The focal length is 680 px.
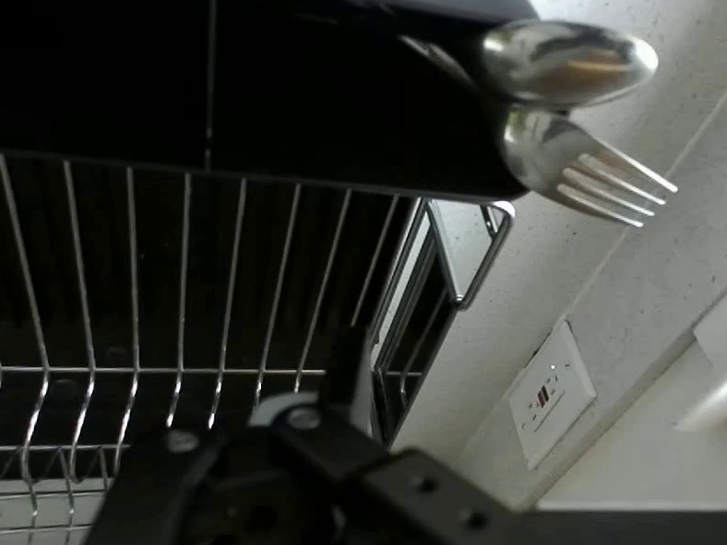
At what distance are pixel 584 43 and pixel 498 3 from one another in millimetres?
26

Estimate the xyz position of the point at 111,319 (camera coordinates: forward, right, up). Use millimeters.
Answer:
(394, -141, -27)

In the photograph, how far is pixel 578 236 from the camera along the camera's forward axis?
51.6cm

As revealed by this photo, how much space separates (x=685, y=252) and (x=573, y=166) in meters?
0.30

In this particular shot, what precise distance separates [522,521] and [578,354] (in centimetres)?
50.6

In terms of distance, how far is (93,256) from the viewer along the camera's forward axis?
0.35 metres

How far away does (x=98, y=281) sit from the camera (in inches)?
14.57

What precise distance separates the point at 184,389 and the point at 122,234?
0.14 m

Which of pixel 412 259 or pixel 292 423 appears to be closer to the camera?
pixel 292 423

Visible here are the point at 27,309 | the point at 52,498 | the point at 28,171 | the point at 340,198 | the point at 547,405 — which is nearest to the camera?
the point at 28,171

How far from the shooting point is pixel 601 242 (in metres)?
0.52

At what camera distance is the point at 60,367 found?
419 mm

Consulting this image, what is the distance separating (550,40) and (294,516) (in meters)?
0.13

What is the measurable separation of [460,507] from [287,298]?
319 mm

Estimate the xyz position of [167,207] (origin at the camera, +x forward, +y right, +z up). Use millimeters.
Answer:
(336, -94, 31)

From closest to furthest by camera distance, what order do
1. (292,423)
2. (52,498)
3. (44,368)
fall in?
(292,423) → (44,368) → (52,498)

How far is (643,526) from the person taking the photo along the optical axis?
0.292 feet

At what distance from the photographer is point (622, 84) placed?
0.17m

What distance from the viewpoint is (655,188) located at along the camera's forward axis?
0.643ft

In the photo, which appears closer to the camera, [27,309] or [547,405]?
[27,309]

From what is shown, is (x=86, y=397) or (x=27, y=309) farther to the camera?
(x=86, y=397)

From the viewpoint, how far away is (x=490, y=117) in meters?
0.20

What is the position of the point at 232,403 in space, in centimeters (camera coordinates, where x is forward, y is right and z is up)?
(47.0, -8.8, -9.0)
